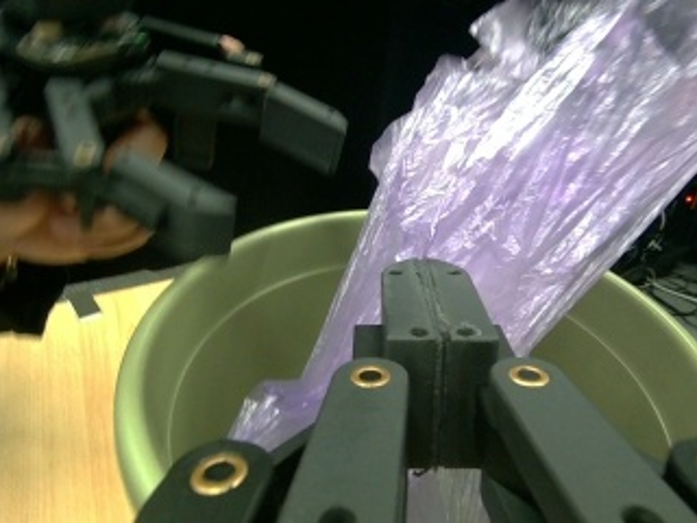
depth difference (the bin at <214, 317> farther than the point at <502, 417>) (centimetres) = 15.3
which nearer the point at <691, 129> vs the point at <691, 199> = point at <691, 129>
less depth (the point at <665, 295> vs the point at <687, 341>) = point at <687, 341>
the point at <268, 51> depth from viewpoint (centimetres) = 131.8
the point at <277, 175> camera range (centimetres) = 151.0
the point at <268, 51> to the bin at <214, 317> dist (centimetres) = 126.5
